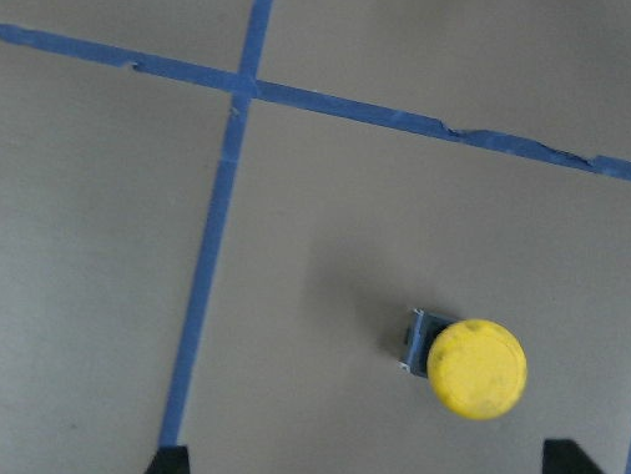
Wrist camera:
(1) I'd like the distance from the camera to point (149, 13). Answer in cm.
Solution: About 30.1 cm from the camera.
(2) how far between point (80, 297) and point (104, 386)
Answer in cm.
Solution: Roughly 4.8 cm in a straight line.
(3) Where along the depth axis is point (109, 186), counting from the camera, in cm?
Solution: Maybe 30.1 cm.
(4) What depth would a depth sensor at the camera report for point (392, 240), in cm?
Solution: About 30.0 cm.
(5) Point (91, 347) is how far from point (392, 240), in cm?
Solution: Close to 16.6 cm.
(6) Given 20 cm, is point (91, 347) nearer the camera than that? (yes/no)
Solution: no
